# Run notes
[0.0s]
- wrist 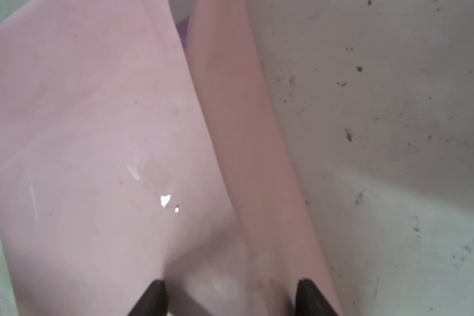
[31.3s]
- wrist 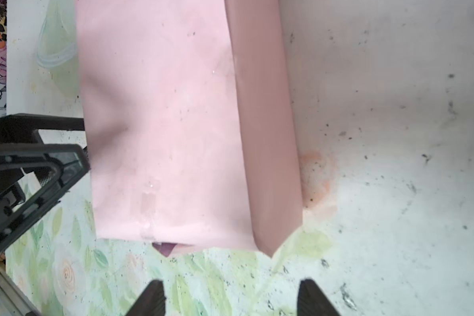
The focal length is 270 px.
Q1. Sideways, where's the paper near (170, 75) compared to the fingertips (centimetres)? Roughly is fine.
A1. 3 cm left.

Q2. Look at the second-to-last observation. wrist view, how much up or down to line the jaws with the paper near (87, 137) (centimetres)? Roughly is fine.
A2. 4 cm up.

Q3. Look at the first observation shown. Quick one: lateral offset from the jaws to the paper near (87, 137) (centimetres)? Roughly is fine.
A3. 5 cm left.

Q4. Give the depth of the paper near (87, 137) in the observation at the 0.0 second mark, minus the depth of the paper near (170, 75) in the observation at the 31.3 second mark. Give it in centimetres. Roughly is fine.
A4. -4 cm.

